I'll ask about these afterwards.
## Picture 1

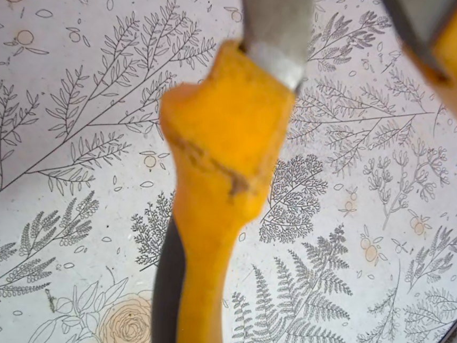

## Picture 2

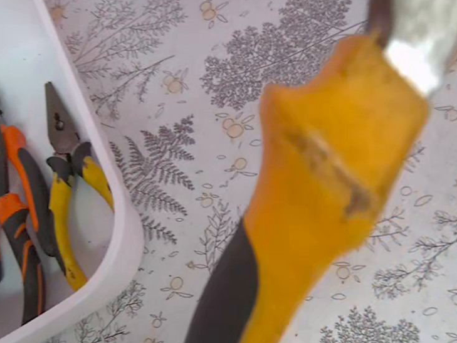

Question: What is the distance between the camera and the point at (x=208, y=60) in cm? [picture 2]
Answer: 31.5 cm

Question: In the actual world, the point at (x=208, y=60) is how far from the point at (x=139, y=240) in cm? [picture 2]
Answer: 13.4 cm

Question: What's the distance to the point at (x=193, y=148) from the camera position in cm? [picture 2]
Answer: 29.4 cm

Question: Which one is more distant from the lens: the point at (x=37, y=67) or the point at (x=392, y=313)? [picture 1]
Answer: The point at (x=392, y=313)

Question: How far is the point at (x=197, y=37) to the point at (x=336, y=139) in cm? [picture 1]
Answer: 12.5 cm

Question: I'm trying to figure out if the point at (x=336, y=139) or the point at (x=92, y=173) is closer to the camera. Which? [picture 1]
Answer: The point at (x=92, y=173)

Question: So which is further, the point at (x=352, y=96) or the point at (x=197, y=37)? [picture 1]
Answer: The point at (x=352, y=96)

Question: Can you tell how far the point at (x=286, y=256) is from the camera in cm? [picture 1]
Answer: 25.5 cm

